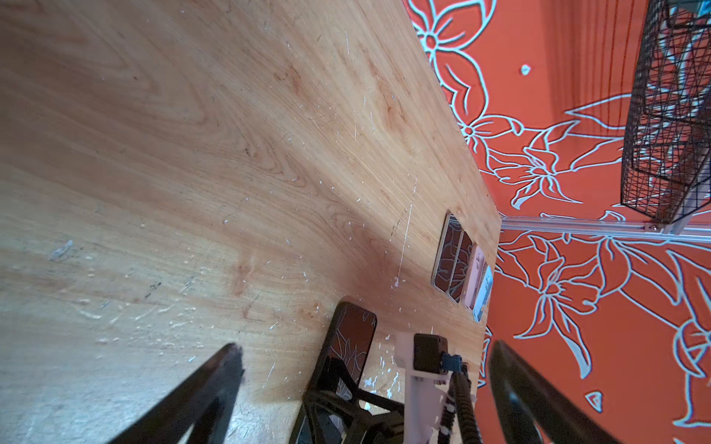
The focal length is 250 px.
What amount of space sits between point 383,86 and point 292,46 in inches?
5.92

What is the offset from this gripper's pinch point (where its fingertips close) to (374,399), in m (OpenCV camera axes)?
(0.016, 0.156, 0.203)

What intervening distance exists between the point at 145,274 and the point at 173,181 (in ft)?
0.204

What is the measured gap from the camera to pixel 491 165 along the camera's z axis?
694mm

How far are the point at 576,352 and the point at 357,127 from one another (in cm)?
83.8

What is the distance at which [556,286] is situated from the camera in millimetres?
771

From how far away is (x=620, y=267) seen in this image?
0.703m

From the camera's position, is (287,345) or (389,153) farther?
(389,153)

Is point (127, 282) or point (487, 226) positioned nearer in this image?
point (127, 282)

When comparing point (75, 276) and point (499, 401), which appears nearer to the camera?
point (499, 401)

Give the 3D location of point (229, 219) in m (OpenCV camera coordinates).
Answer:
(-0.109, 0.005, 0.207)

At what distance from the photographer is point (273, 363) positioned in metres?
0.239

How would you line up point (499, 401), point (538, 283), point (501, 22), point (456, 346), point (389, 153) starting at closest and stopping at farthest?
point (499, 401), point (389, 153), point (501, 22), point (456, 346), point (538, 283)

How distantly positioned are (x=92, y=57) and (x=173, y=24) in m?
0.055

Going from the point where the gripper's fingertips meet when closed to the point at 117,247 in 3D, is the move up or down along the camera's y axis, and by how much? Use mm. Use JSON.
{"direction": "up", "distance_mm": 31}

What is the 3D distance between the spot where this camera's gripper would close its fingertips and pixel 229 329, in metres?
0.164

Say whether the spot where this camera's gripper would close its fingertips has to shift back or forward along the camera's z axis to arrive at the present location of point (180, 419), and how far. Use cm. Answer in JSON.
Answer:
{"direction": "back", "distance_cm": 2.8}

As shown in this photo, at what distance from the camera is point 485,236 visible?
0.732m

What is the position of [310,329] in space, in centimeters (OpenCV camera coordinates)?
(-5.5, 11.8, 27.2)

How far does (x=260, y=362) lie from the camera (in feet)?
0.754

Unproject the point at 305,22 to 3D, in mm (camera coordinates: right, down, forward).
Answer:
(-57, -184, 256)

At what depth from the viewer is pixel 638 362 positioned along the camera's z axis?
2.012ft

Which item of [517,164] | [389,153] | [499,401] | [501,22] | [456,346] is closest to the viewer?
[499,401]

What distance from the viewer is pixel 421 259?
1.491 ft

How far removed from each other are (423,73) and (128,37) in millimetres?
398

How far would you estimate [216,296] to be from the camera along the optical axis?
201mm

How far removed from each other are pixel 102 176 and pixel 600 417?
39.55 inches
